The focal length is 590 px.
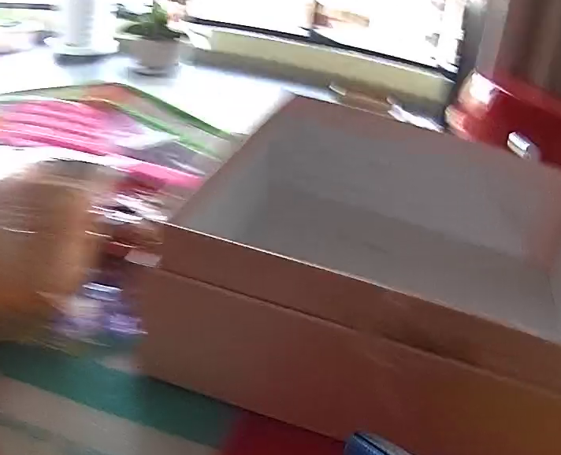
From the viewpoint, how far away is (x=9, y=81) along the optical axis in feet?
7.68

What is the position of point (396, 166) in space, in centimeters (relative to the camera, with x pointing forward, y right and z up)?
(36.3, 7.3, 3.8)

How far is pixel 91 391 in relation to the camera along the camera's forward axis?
209 mm

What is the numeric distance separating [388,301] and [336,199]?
0.665ft

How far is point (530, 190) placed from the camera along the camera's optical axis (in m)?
0.34

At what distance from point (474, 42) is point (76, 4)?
1.94 metres

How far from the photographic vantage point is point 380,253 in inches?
13.43

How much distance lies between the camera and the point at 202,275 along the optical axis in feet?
0.65

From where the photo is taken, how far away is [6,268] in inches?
8.32

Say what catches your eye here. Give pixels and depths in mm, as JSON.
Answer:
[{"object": "box", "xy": [395, 300], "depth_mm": 184}]

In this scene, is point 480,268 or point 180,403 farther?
point 480,268

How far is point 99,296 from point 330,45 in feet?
9.14

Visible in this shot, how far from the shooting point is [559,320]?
313 mm

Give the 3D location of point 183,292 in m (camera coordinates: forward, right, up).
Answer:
(0.201, -0.033, -0.022)

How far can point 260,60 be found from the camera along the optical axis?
2.87 metres

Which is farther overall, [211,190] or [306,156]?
[306,156]

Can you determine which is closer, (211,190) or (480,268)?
(211,190)

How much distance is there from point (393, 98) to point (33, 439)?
2.77 metres
